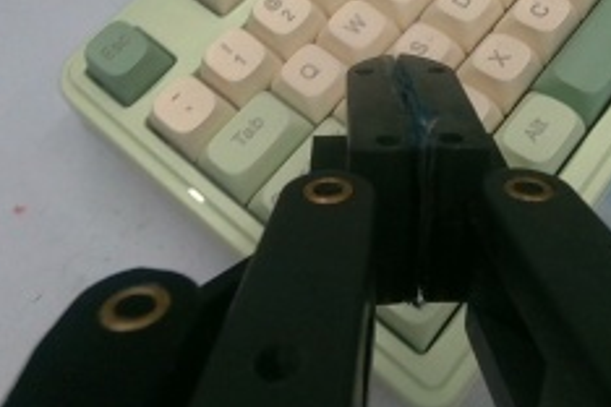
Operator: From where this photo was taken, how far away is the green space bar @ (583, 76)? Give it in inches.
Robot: The depth is 5.7 inches.
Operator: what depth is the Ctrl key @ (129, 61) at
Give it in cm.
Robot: 15.3 centimetres or so.
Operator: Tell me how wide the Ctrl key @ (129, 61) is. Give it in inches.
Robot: Best guess: 0.8 inches.
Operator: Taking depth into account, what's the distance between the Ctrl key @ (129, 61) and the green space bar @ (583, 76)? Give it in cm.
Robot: Approximately 12.0 centimetres.
